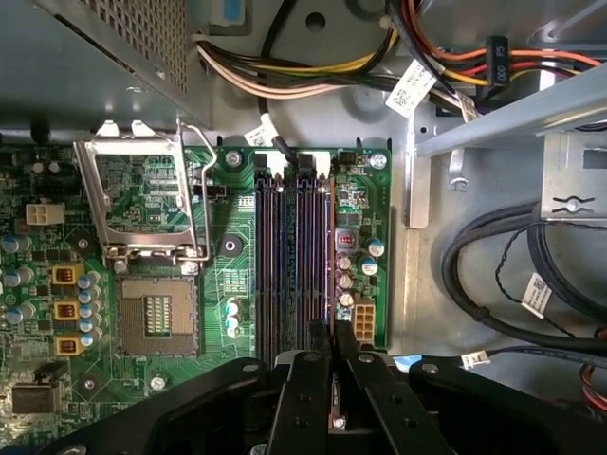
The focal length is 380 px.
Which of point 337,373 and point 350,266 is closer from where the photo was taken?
point 337,373

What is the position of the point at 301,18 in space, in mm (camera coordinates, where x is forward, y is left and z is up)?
(189, 2, 109)

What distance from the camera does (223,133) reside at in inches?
7.66

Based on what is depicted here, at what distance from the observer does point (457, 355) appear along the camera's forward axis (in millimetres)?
212

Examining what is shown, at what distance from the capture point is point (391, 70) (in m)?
0.18

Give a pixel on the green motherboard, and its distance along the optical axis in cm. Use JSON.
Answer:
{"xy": [238, 275], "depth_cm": 19.2}

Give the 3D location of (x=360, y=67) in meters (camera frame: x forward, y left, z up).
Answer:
(0.181, -0.027, 0.080)

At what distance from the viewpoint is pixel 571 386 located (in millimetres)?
212

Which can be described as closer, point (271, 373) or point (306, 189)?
point (271, 373)

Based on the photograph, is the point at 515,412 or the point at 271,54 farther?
the point at 271,54

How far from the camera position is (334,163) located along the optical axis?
0.606ft

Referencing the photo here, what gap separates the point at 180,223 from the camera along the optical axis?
188 mm

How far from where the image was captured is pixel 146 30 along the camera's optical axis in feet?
0.37

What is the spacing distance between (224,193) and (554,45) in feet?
0.55

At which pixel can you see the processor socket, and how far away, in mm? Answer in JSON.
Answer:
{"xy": [156, 314], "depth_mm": 192}

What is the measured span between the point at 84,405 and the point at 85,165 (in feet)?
0.42

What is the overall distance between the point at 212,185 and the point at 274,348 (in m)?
0.09

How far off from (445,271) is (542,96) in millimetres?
126

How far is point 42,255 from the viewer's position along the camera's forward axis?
0.19 meters
